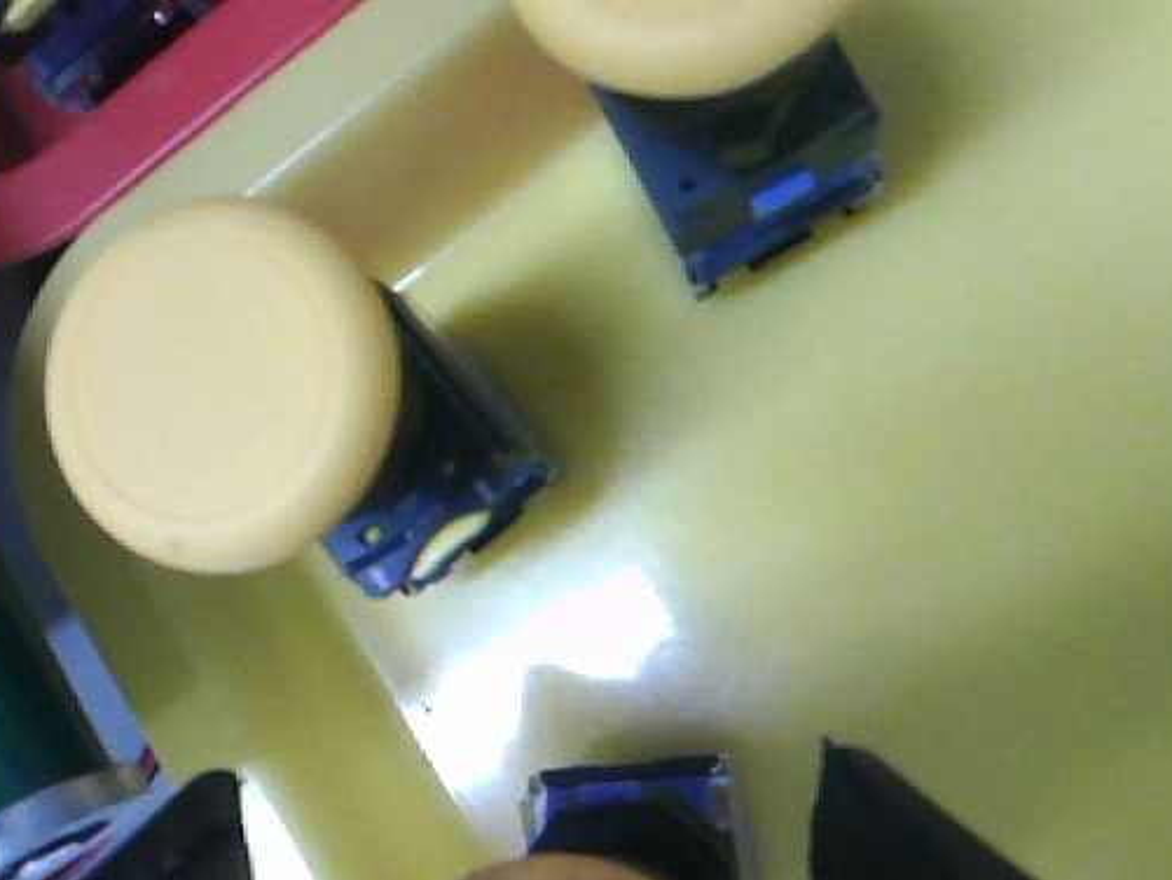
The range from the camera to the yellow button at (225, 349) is 11.6 cm.
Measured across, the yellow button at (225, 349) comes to 3.7 cm.
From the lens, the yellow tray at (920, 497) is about 17.1 cm away.
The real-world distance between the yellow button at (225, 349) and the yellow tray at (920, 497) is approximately 10.5 cm.
